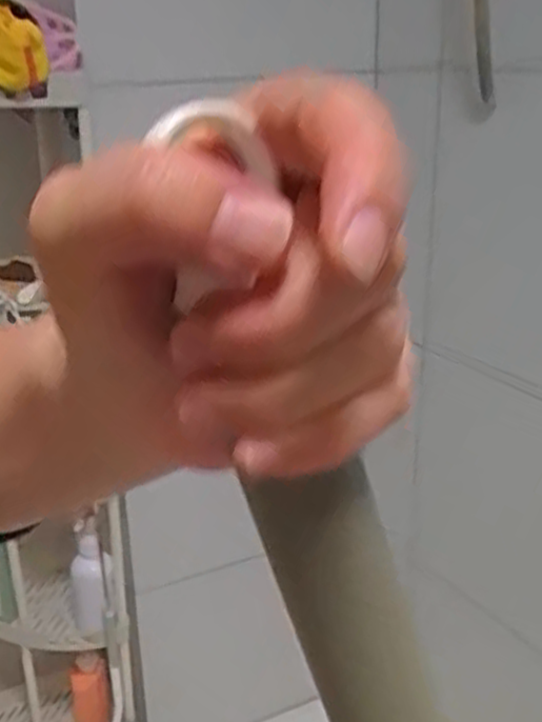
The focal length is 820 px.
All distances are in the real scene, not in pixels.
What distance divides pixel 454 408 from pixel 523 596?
27.4 cm

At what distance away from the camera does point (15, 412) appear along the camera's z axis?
0.819 ft

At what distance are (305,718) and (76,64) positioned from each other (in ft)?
3.535

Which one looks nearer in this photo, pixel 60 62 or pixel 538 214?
pixel 60 62

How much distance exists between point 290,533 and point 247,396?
0.047 meters

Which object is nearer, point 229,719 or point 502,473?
point 502,473

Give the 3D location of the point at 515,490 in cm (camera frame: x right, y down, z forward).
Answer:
(31.8, 17.1, 108.4)

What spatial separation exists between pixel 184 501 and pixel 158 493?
4.9cm

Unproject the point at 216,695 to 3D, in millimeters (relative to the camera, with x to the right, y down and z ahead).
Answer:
(-96, 592, 1406)

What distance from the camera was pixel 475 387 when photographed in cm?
109.7

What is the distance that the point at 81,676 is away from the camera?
4.327 feet

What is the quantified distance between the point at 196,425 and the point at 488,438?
0.964 meters

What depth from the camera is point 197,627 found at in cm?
142.0

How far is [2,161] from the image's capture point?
1076 millimetres

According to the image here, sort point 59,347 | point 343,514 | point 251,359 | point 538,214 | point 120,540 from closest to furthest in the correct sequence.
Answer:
point 251,359 → point 343,514 → point 59,347 → point 538,214 → point 120,540

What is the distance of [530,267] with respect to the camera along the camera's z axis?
115.4 cm

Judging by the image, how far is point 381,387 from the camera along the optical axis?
0.577 ft

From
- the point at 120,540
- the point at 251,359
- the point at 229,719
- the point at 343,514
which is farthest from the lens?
the point at 229,719

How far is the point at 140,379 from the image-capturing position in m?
0.193

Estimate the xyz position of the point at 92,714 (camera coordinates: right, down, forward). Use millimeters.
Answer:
(-301, 595, 1323)

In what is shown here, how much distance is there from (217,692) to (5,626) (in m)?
0.410

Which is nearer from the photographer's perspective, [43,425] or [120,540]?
[43,425]

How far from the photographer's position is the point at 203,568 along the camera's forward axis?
1.416 m
